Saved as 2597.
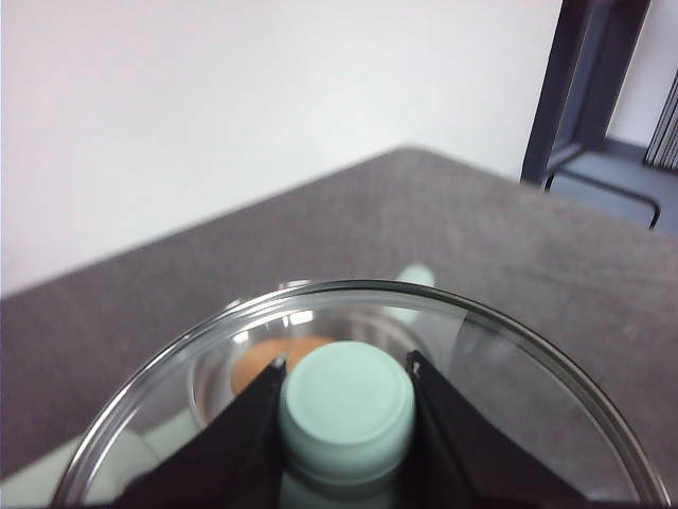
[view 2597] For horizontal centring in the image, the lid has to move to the left.
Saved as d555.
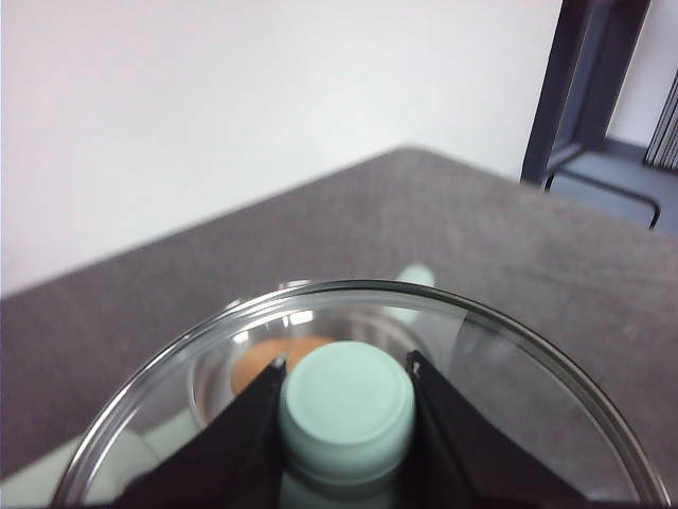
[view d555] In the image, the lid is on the right.
